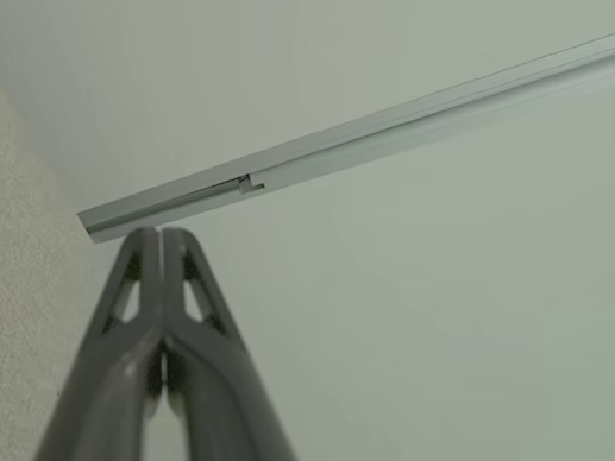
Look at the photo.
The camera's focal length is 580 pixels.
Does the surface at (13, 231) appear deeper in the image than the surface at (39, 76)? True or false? false
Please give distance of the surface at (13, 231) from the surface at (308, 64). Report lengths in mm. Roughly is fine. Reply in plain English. Somewhere around 523 mm.
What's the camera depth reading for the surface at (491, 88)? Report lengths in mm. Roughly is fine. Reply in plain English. Looks like 825 mm.
